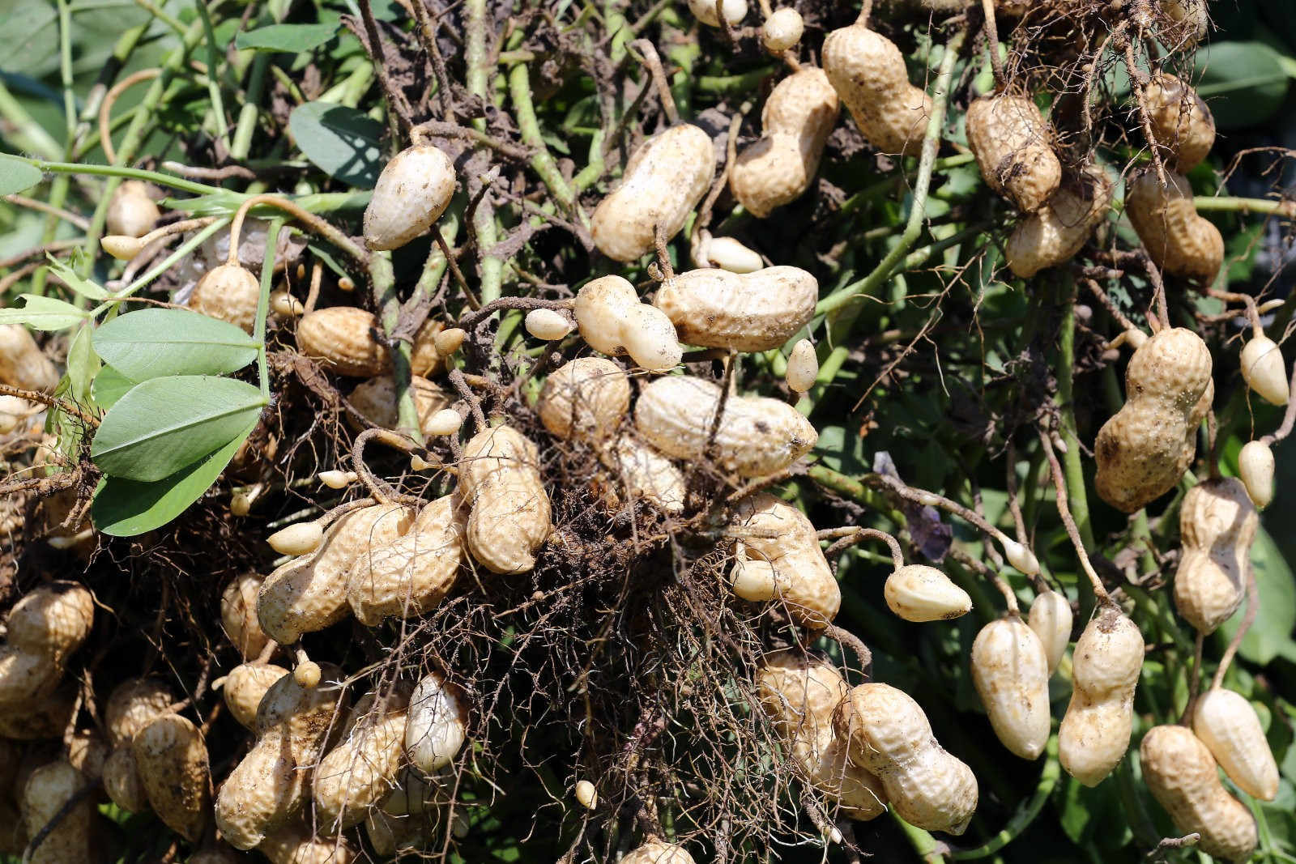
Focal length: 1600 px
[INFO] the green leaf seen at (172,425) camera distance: 32.3 centimeters
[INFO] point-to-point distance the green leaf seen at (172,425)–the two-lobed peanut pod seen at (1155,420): 21.0 centimeters
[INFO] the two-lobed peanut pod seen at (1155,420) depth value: 35.5 centimeters
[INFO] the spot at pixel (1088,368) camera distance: 39.4 centimeters
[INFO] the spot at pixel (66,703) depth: 39.4 centimeters
